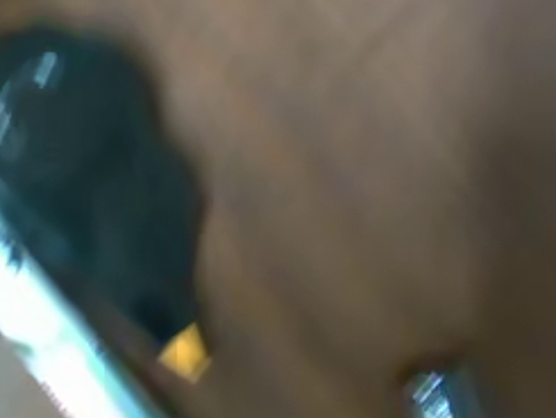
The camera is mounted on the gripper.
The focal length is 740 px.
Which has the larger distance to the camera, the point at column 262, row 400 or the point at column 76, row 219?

the point at column 262, row 400

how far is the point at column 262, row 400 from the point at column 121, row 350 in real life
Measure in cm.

3.9 cm

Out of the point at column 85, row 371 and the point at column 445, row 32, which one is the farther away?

the point at column 445, row 32

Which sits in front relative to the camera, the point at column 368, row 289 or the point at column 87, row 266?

the point at column 87, row 266

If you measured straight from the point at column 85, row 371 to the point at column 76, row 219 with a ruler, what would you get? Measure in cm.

3.7 cm

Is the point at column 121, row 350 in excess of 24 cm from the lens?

no

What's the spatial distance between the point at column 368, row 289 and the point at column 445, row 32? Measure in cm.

7.4 cm

